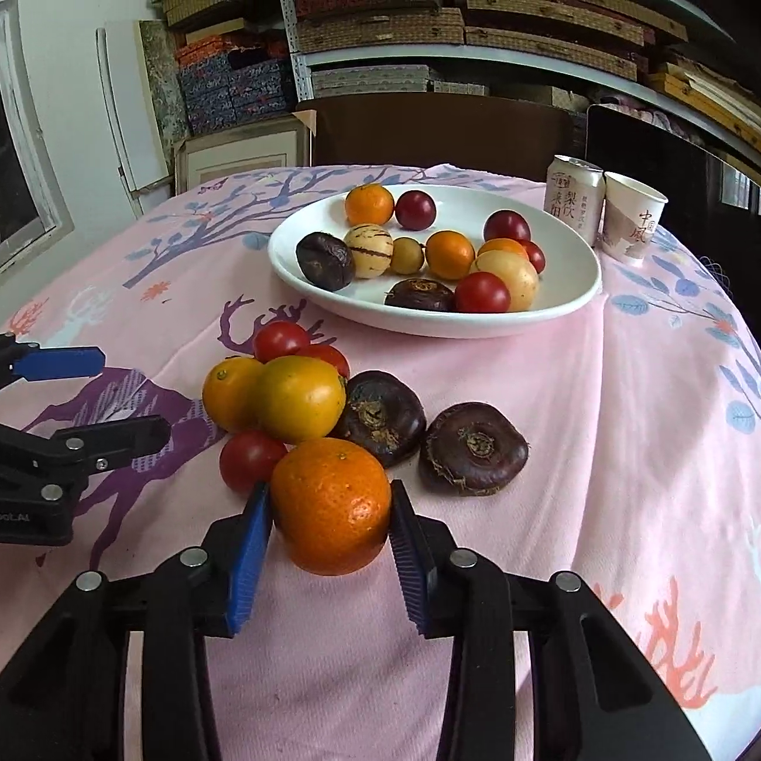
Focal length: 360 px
If the photo were a map with north at the top, would the biggest orange at pixel (329, 490) be south of the smooth orange at pixel (368, 204)?
yes

To bring the camera into contact with one of the smooth orange at pixel (368, 204) or the biggest orange at pixel (329, 490), which needs more travel?
the smooth orange

